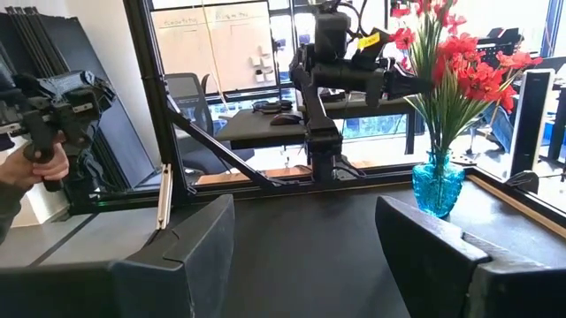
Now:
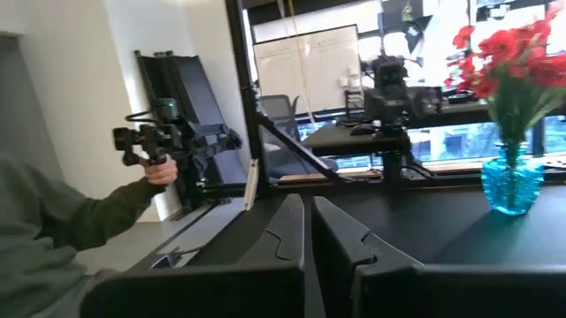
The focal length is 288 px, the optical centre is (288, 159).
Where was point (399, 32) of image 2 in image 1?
[308, 13]
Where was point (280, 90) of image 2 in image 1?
[187, 67]
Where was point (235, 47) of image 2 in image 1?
[133, 23]
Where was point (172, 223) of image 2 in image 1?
[55, 226]
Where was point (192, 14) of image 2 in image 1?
out of view
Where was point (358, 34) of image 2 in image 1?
[269, 11]
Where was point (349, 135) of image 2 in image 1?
[269, 125]
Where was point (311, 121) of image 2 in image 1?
[223, 101]
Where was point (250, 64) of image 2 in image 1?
[155, 46]
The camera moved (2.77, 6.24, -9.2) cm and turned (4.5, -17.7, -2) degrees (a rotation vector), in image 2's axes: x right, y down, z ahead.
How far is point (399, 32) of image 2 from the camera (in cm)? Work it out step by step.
Match in image 1: (308, 13)
Lens distortion: small
Without the rotation = (308, 13) rotated by (-4.5, 17.7, 2) degrees = (405, 33)
Shift in x = 405 - 399 = 6 px, too small to triangulate
Depth ~ 324.1 cm
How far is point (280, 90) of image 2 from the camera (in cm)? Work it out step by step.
Match in image 1: (187, 67)
Lens distortion: small
Without the rotation = (187, 67) rotated by (-4.5, 17.7, 2) degrees = (284, 94)
Shift in x = 284 - 280 = 4 px, too small to triangulate
Depth ~ 357.3 cm
